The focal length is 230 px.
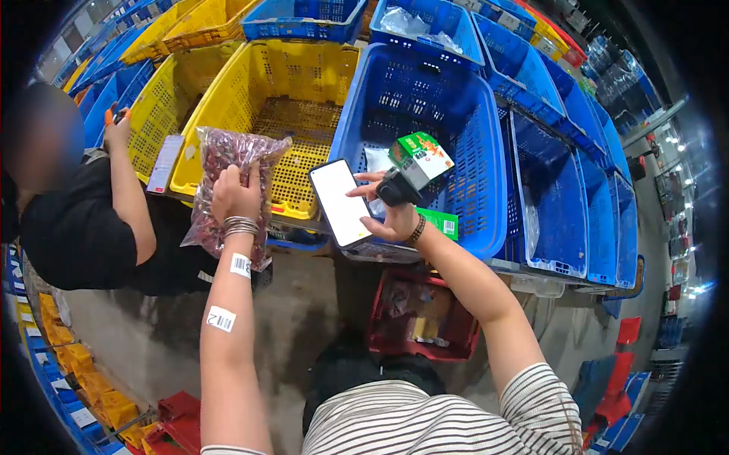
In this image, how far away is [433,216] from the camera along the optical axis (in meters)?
0.573

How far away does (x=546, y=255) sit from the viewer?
68.9 cm

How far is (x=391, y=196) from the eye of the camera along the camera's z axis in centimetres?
32.8

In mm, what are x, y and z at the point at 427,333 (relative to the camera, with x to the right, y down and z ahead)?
(446, 673, 1281)

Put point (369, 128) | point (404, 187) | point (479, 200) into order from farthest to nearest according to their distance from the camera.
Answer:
point (369, 128) → point (479, 200) → point (404, 187)

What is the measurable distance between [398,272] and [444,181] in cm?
62.0

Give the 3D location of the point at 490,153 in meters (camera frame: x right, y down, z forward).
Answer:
(0.365, -0.193, 0.536)

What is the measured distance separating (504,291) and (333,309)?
3.727 feet

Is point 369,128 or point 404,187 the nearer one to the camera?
point 404,187

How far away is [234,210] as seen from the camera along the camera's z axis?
0.346 meters

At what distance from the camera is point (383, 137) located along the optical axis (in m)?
0.807

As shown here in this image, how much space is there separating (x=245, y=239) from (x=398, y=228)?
0.244m

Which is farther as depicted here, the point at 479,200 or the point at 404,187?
the point at 479,200

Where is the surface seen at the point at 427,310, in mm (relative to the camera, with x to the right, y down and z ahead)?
(428, 513, 1272)

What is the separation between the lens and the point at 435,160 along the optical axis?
0.689 meters

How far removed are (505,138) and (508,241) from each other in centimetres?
34.3

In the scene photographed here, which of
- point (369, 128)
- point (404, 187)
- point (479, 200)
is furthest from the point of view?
point (369, 128)

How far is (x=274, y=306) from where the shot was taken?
1.282 meters

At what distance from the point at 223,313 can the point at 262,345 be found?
1221 millimetres

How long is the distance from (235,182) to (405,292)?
3.718 feet

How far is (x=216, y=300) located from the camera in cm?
27.1

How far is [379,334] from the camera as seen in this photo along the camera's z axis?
50.50 inches
